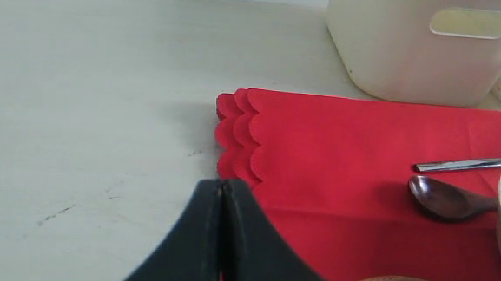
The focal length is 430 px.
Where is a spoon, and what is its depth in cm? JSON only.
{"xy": [444, 200], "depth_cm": 34.6}
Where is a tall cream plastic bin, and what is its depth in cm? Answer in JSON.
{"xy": [415, 21], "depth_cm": 40.8}
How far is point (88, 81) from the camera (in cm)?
46.2
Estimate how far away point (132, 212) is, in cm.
32.6
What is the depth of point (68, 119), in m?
0.407
